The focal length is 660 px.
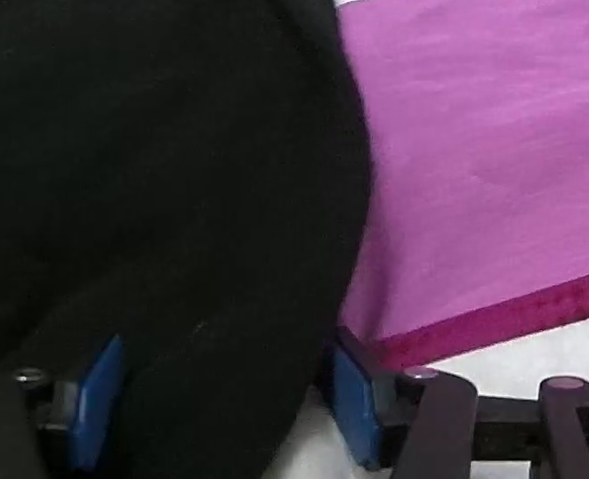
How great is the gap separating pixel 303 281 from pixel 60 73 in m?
0.142

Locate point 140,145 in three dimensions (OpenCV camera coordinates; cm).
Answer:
(-4.8, -2.9, 20.1)

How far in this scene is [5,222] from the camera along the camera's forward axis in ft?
0.634

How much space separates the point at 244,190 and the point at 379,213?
1.48 inches

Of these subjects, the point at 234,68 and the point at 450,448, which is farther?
the point at 234,68

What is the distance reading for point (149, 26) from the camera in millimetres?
240

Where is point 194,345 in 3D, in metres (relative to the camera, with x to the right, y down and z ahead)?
(-0.021, 0.023, 0.142)

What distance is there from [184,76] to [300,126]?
2.03 inches

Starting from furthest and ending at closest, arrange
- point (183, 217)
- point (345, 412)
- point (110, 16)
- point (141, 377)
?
point (110, 16) → point (183, 217) → point (141, 377) → point (345, 412)

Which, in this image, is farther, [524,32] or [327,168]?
[524,32]

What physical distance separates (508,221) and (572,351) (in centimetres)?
3.9

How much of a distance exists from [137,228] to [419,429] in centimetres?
12.2

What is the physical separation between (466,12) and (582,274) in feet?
0.337

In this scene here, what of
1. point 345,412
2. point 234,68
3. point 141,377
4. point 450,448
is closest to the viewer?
point 450,448

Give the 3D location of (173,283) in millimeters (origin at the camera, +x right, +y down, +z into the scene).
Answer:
(-31, 11, 166)

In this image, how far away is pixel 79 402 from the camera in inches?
3.83

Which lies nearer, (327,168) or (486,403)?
(486,403)

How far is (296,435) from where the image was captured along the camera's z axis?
5.19 inches

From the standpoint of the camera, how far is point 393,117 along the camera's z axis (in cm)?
19.3

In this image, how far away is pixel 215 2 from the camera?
0.792ft

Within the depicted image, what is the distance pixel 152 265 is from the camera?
0.176 m

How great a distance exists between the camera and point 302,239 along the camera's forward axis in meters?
0.158

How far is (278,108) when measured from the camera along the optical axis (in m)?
0.198
